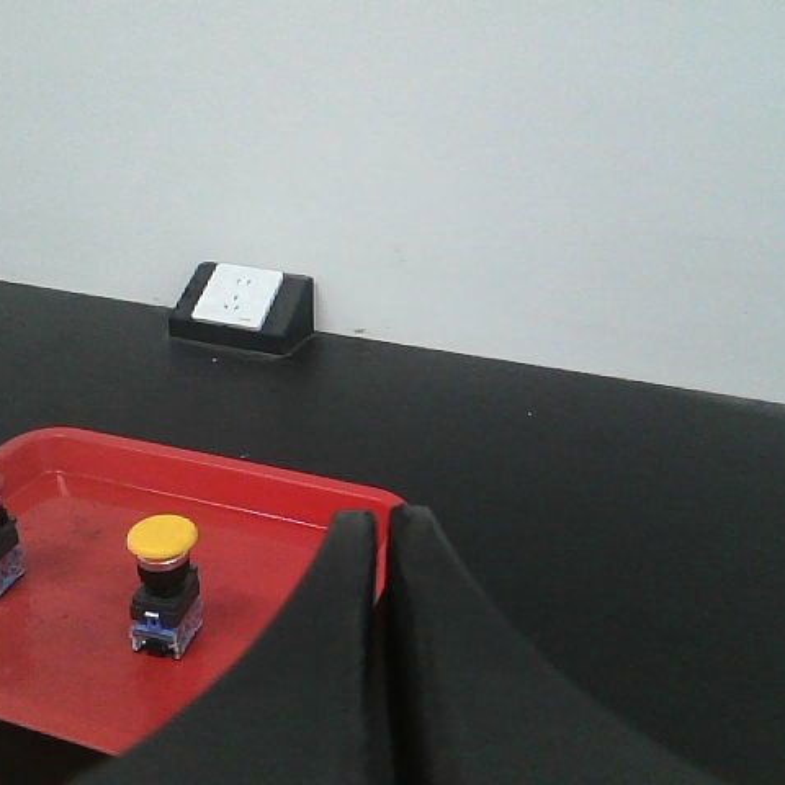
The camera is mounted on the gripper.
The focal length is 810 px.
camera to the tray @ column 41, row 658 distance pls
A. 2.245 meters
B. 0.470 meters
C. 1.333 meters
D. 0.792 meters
B
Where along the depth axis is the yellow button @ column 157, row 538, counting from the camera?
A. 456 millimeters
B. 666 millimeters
A
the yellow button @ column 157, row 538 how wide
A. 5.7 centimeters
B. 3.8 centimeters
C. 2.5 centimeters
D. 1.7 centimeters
B
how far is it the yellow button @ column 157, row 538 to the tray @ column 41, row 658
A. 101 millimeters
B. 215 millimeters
A
